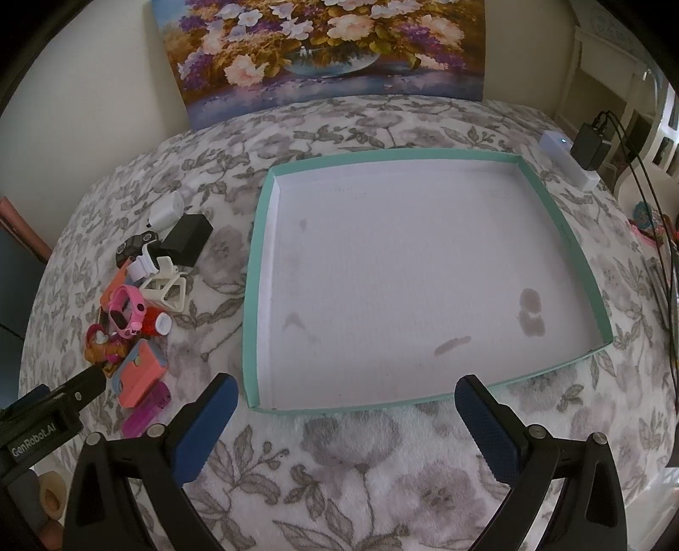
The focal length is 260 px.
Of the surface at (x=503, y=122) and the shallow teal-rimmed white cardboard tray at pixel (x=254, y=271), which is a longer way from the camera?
My answer is the surface at (x=503, y=122).
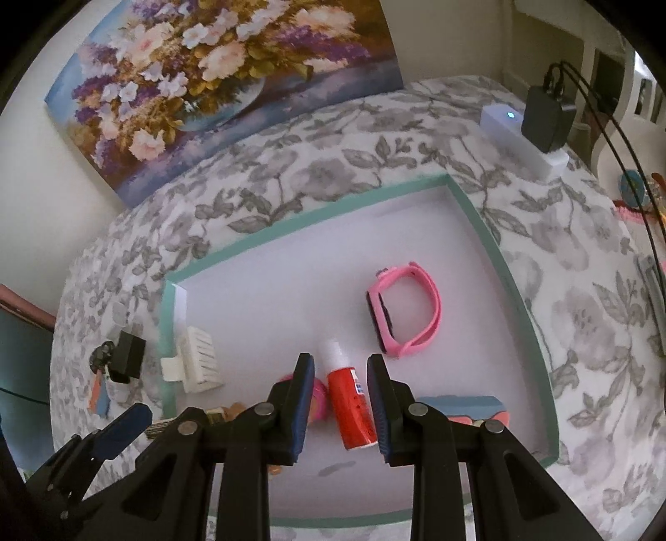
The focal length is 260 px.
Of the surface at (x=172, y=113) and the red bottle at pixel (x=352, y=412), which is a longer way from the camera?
My answer is the surface at (x=172, y=113).
